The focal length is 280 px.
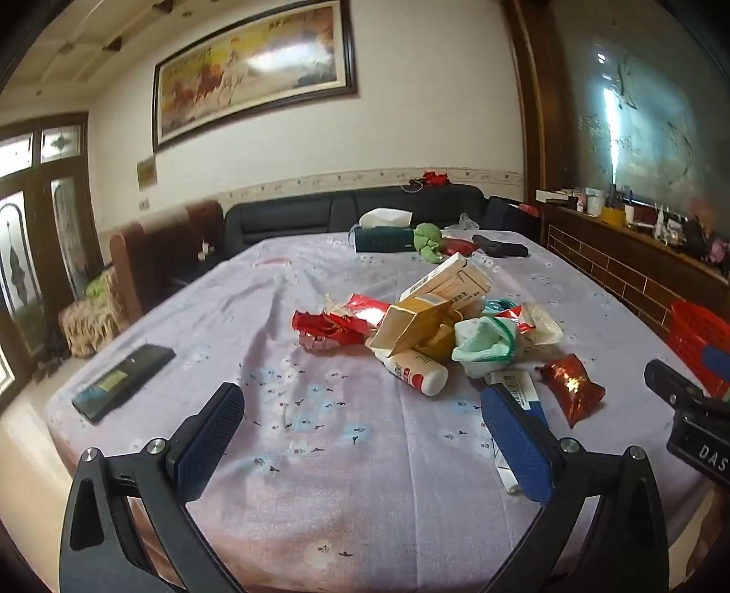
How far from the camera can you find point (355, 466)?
0.586ft

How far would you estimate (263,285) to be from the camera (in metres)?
0.53

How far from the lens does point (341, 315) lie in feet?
1.01

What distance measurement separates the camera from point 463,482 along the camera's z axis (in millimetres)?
157

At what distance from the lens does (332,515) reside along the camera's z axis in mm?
141

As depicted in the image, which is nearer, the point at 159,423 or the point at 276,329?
the point at 159,423

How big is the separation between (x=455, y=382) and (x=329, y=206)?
1633 mm

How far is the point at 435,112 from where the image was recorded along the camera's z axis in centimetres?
155.7

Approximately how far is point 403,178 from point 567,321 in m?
1.72

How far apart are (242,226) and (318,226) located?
1.898 ft

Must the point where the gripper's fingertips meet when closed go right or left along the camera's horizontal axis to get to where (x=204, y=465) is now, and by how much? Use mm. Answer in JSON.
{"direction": "left", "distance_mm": 49}

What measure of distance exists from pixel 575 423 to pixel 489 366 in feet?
0.35

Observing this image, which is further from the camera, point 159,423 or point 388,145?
point 388,145

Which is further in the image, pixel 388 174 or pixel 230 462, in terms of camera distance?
pixel 388 174

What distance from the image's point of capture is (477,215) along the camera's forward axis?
1557 mm

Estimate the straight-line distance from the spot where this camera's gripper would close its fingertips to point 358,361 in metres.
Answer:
0.17

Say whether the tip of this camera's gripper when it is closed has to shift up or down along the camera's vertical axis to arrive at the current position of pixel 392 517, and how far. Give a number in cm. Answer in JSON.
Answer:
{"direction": "down", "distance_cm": 10.0}

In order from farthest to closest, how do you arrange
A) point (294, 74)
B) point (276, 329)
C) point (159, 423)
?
point (294, 74) > point (276, 329) > point (159, 423)

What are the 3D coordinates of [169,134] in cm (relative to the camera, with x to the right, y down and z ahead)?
(-174.9, -151.7, 171.9)

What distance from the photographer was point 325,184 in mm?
1874

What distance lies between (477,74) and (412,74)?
0.47 m

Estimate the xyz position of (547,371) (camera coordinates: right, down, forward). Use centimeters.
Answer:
(18.0, 6.7, 22.6)

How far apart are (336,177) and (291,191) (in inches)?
14.03

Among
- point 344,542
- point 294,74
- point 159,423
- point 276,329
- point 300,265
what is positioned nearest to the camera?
point 344,542

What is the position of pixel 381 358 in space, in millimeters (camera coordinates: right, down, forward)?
(18, 56, 281)

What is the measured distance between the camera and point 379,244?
662 mm

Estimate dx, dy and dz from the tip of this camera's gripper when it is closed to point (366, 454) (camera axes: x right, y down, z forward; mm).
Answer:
(2, 78, 59)
